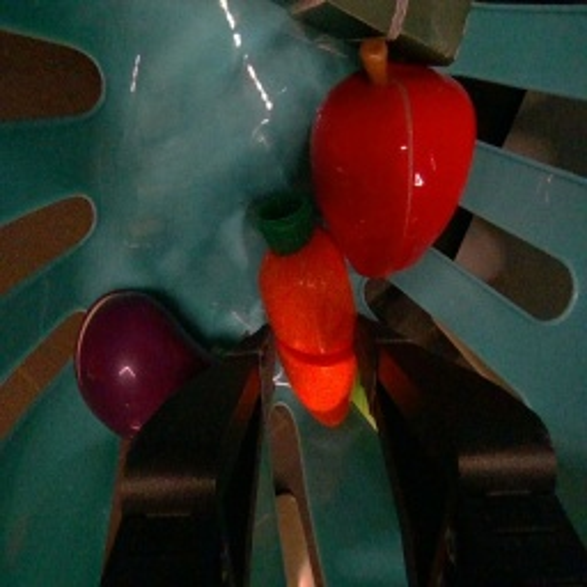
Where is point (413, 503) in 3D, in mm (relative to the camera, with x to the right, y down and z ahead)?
(34, 45, 102)

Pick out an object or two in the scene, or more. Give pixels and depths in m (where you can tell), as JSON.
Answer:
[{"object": "round red toy", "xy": [395, 157]}, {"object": "teal basket", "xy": [136, 159], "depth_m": 0.128}, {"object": "carrot", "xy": [310, 322], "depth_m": 0.130}]

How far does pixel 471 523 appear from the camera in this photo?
0.228 feet

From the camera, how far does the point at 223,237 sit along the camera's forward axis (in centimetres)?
14.5

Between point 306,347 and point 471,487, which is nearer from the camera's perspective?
point 471,487

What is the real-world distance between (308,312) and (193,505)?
0.069 metres

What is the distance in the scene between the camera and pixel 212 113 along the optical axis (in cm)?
12.9

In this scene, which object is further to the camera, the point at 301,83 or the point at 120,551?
the point at 301,83

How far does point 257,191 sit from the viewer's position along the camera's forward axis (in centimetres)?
14.3

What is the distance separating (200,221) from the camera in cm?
14.1

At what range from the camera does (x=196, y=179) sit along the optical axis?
0.135 m

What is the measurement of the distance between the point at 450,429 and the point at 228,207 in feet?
0.330

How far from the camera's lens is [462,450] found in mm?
72

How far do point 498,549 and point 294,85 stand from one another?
120 mm

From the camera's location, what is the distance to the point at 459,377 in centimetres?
9.1

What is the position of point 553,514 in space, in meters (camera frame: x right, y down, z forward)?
(0.050, 0.032, 0.068)

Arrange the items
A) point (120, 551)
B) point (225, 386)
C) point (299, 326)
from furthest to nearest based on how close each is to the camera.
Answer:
point (299, 326) > point (225, 386) > point (120, 551)
